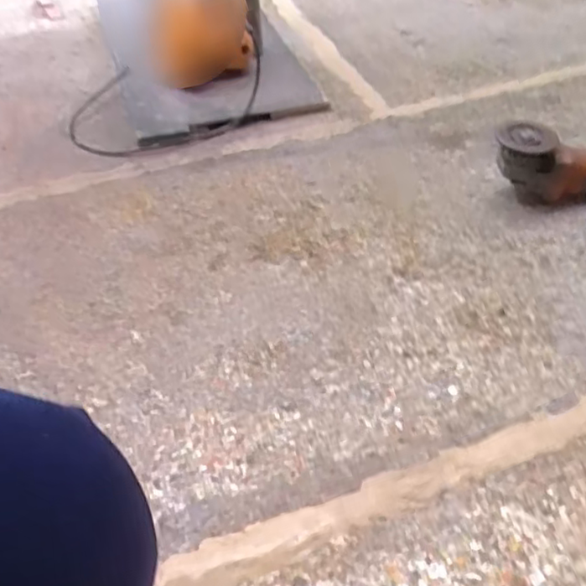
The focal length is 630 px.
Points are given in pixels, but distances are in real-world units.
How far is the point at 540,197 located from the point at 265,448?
56.3cm

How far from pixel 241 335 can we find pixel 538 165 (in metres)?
0.492

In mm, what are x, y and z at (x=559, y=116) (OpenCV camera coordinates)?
(476, -313, 1098)

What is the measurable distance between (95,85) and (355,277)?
862mm

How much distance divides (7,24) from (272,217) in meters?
1.158

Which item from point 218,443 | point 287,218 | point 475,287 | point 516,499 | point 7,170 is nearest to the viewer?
point 516,499

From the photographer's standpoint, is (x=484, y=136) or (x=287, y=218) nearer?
(x=287, y=218)

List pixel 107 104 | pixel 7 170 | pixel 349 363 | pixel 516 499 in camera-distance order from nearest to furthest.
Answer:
pixel 516 499, pixel 349 363, pixel 7 170, pixel 107 104

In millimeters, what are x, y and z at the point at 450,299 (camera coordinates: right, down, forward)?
(204, 9, 798)

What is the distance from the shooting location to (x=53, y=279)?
849mm

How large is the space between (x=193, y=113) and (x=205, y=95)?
0.058m

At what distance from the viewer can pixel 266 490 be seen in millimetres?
618

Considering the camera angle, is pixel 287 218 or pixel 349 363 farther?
pixel 287 218

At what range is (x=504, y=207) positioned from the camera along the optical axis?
93.9 centimetres

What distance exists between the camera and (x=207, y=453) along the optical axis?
0.655 m

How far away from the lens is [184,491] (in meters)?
0.626

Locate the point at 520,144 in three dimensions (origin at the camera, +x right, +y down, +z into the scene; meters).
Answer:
(0.323, -0.210, 0.875)

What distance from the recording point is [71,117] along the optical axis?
1.236 meters

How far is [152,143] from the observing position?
1101 millimetres

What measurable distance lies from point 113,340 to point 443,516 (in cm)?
44.5

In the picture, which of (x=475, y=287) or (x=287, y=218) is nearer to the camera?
(x=475, y=287)

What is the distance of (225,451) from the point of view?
0.656 m

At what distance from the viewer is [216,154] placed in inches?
42.56
